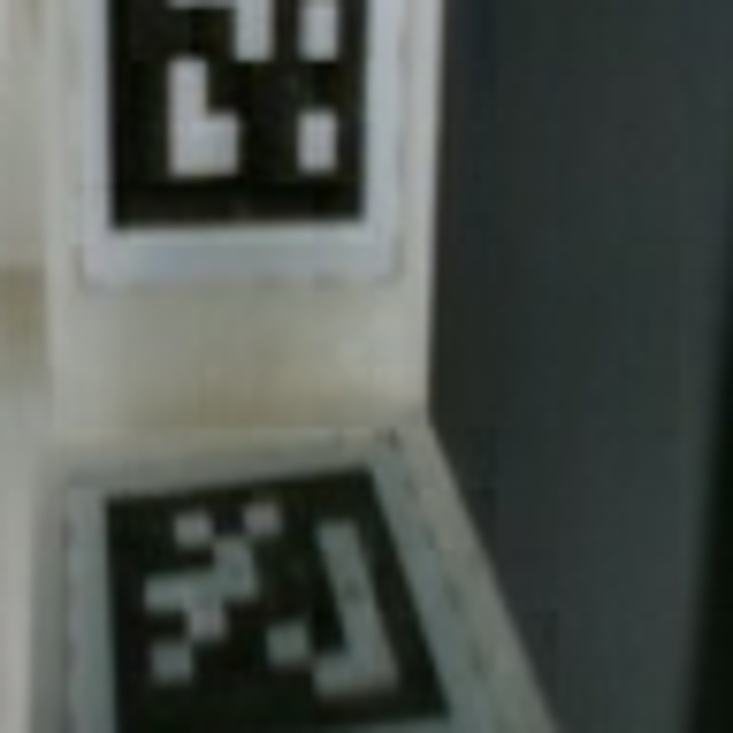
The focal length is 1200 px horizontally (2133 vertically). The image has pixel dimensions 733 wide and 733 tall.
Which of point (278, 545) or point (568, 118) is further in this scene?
point (568, 118)

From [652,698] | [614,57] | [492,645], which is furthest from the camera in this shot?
[652,698]

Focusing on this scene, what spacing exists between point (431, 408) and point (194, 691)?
0.443 feet

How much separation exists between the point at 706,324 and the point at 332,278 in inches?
4.89

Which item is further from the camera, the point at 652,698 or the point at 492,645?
the point at 652,698

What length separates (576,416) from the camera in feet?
0.674

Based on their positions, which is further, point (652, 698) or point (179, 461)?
point (652, 698)

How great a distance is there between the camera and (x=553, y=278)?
0.200 metres

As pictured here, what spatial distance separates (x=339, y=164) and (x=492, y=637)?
0.027m

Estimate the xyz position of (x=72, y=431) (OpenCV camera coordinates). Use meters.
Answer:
(-0.024, 0.003, 0.095)

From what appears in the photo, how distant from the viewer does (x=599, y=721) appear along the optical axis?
218 millimetres

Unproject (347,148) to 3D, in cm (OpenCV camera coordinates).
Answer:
(-0.1, -0.9, 9.2)

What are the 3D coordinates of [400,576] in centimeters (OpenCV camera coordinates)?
(0.2, 0.7, 7.7)

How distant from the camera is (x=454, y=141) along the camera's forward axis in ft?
0.635

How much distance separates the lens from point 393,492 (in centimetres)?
8.3

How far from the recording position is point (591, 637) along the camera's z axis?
0.704 feet

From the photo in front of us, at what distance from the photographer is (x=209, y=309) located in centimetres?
9.4

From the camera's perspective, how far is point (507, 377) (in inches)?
7.98

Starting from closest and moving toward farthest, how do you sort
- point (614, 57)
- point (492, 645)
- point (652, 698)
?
point (492, 645) → point (614, 57) → point (652, 698)

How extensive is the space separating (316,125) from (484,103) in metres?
0.104

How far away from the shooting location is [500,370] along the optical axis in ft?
0.664
